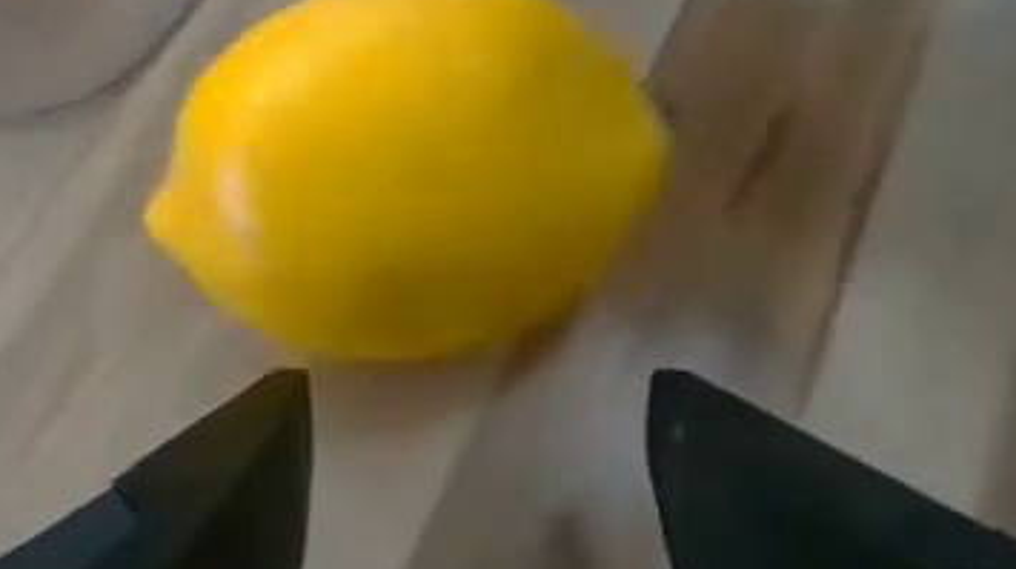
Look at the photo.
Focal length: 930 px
For a two-finger grasp, how wide is the lemon at pixel (410, 181)?

2.3 inches

If I'm looking through this camera, how far away is the lemon at pixel (410, 181)?

4.5 inches

